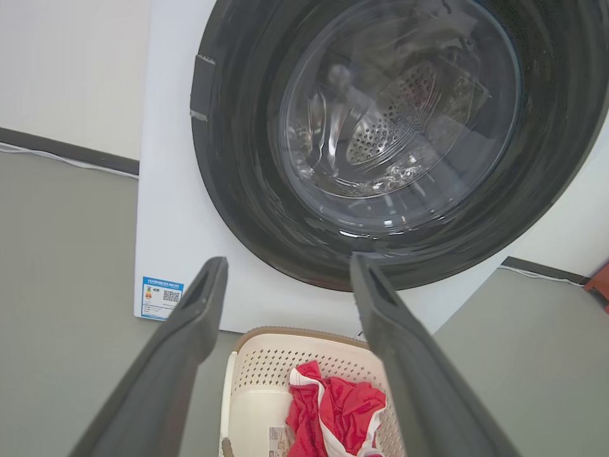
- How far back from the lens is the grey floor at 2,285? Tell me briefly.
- Somewhere near 52.6 centimeters.
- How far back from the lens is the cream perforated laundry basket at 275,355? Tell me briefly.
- Somewhere near 52.7 centimeters.
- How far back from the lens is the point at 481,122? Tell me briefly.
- Somewhere near 40.2 centimeters.
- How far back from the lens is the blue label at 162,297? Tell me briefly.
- Somewhere near 50.8 centimeters.
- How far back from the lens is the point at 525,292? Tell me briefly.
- Somewhere near 111.5 centimeters.
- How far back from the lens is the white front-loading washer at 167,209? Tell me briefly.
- Somewhere near 41.2 centimeters.
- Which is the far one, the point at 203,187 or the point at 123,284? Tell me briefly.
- The more distant is the point at 123,284.
